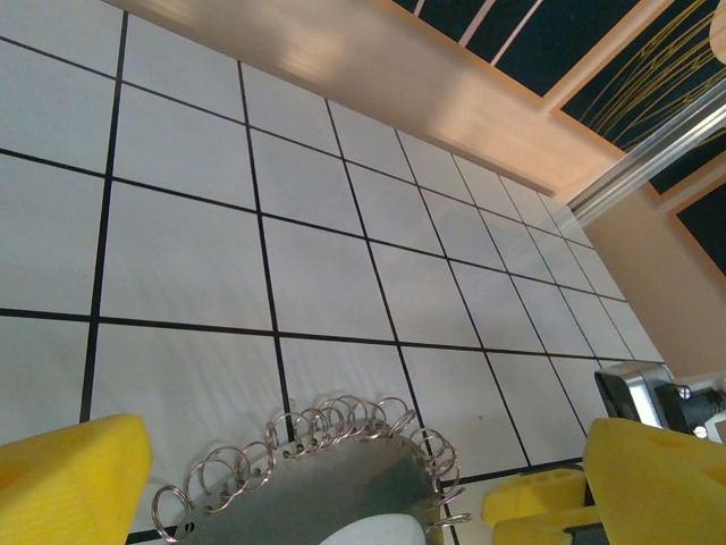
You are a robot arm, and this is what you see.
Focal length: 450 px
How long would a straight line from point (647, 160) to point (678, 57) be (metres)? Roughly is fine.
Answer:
Roughly 0.18 metres
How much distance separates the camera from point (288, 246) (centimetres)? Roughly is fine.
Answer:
Roughly 33 centimetres
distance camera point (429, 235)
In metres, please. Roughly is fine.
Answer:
Roughly 0.45 metres
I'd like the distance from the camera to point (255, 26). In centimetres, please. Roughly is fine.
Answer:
Roughly 44 centimetres
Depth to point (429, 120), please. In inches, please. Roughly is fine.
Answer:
Roughly 23 inches
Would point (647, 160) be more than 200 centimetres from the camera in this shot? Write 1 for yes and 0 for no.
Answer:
0
